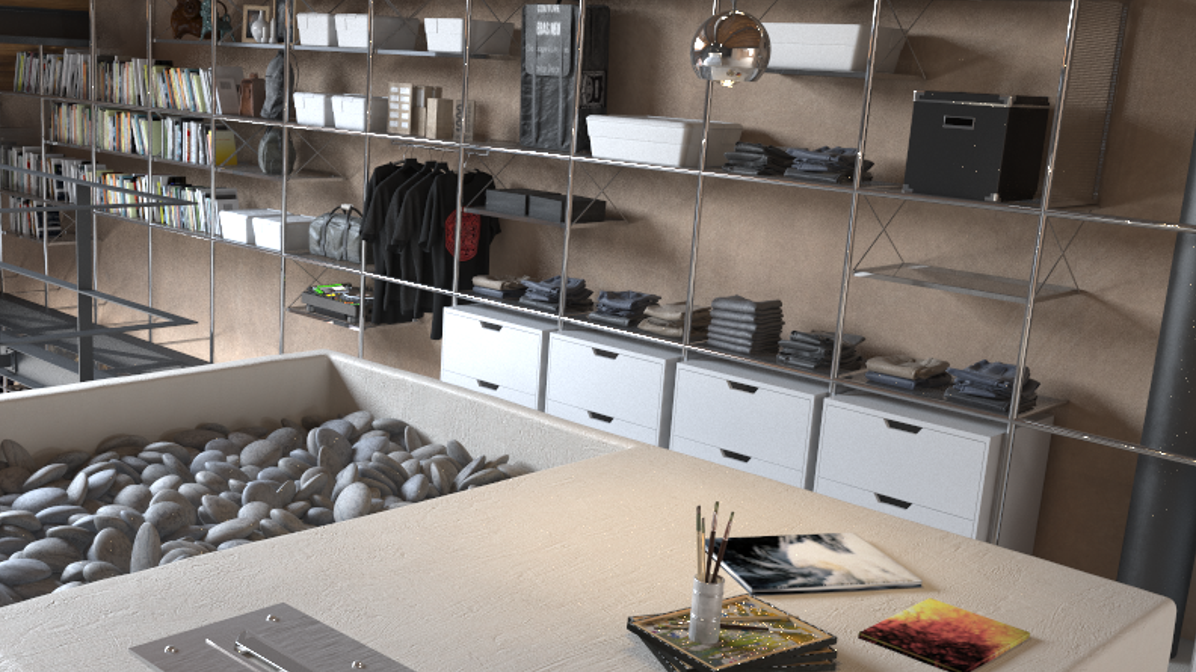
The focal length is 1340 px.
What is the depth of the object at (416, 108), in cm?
552.8
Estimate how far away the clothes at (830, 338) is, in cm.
432.4
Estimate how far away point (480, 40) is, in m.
5.194
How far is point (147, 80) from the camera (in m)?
6.811
